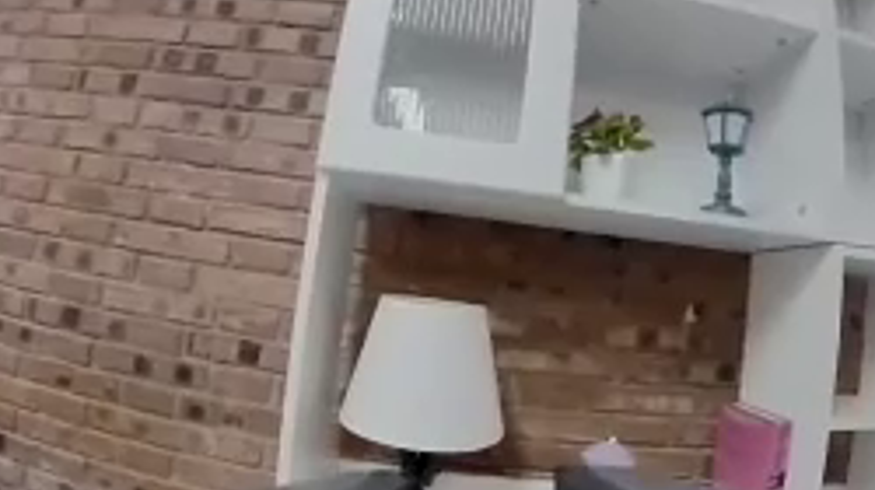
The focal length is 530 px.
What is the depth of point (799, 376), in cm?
68.1
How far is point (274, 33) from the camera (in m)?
0.969
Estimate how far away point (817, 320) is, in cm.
66.5
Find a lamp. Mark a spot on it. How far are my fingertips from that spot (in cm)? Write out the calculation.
Where the fingertips would meet: pixel (510, 439), depth ≈ 11.0 cm
Lamp: pixel (425, 383), depth ≈ 60.3 cm
Forward = object depth − fingertip depth = 60.3 − 11.0 = 49.3 cm
Right of the fingertips ≈ -6.6 cm
Down from the fingertips ≈ 16.7 cm
Distance = √(forward² + right² + down²) = √(49.3² + (-6.6)² + 16.7²) = 52.5 cm
